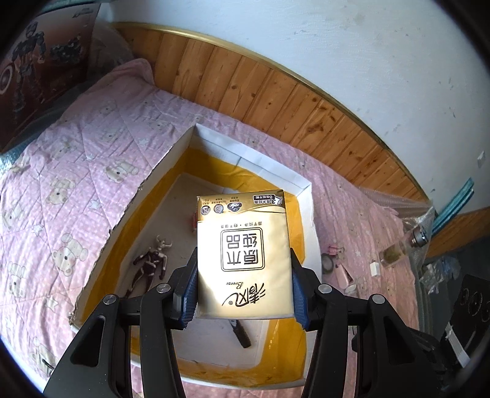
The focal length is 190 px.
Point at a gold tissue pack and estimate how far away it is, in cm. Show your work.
Pixel: (244, 254)
Edge pixels: (197, 258), (289, 253)
Apparent size = √((289 − 197)² + (258 − 253)²) = 92 px
Real size ≈ 4.9 cm
Distance = focal length × real size / apparent size = 190 × 4.9 / 92 = 10.1 cm
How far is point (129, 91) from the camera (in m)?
0.430
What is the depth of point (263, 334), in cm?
23.9
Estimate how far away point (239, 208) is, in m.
0.105
